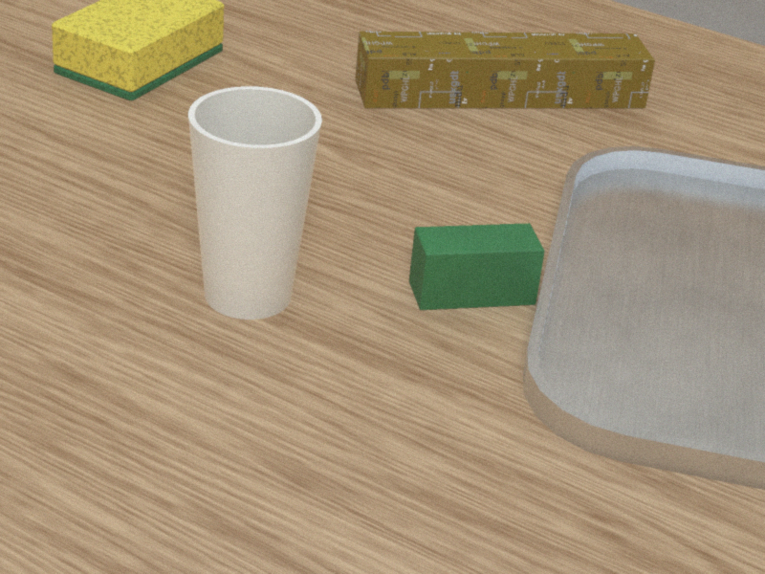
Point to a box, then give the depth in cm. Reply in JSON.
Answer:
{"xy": [475, 266], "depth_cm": 80.4}

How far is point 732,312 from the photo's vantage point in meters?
0.832

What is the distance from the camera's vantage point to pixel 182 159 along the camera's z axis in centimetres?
93.1

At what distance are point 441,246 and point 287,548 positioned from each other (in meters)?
0.213

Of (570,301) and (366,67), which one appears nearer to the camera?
(570,301)

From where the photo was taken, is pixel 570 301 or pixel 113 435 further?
pixel 570 301

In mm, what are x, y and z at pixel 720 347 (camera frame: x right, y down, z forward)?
(179, 32, 803)

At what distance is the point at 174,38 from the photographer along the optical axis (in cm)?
100.5

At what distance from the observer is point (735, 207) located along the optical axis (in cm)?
93.2

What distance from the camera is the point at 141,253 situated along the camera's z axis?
2.750 feet

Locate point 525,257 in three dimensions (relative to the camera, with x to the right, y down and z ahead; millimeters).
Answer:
(76, -16, 807)

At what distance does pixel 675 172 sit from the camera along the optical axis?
3.153 ft

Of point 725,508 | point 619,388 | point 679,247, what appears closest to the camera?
point 725,508

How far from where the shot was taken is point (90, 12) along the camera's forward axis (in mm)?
1011

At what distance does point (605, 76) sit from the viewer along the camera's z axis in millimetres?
1024

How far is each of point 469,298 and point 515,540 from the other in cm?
18.1

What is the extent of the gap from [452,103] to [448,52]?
3.5 centimetres

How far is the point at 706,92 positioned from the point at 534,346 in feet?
1.258
